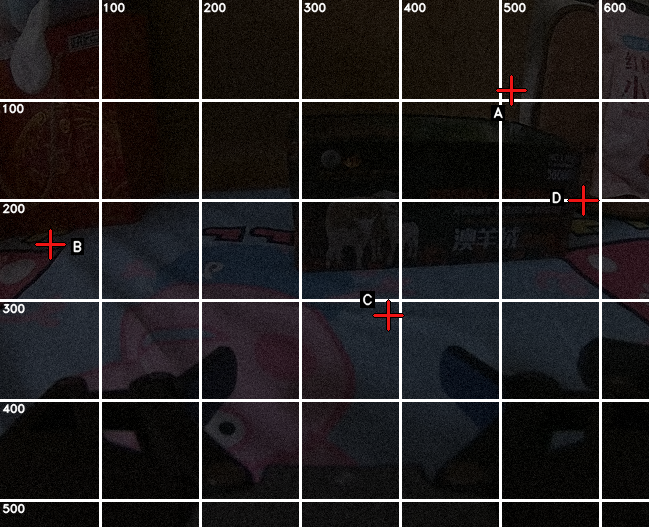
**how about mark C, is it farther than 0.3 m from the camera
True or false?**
False.

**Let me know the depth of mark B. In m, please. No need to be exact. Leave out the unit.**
0.31

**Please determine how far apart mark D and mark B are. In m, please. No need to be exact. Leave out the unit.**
0.53

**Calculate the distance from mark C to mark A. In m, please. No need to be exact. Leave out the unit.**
0.35

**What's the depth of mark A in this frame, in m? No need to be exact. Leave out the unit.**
0.41

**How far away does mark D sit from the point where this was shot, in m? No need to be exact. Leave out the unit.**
0.36

